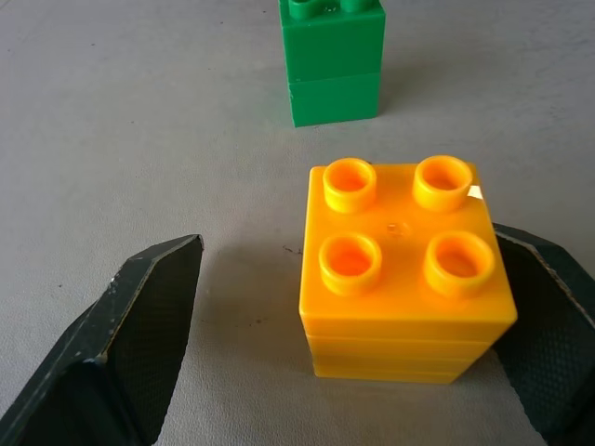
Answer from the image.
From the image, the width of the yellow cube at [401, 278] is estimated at 1.4 inches.
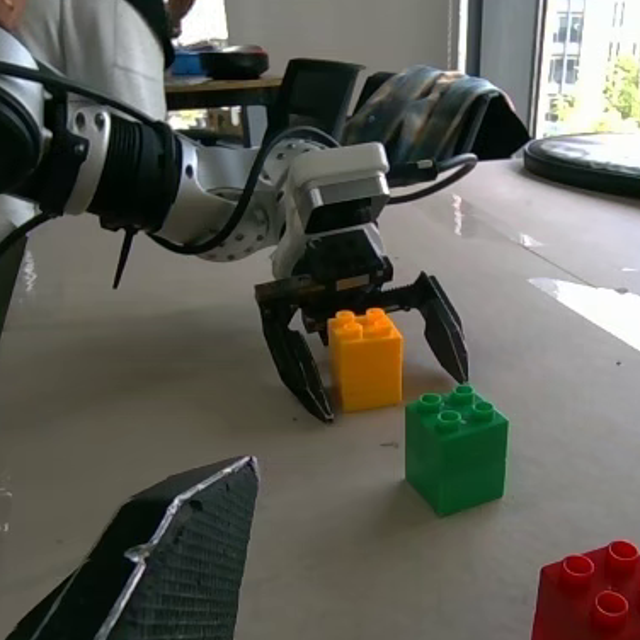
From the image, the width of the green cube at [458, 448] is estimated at 1.7 inches.
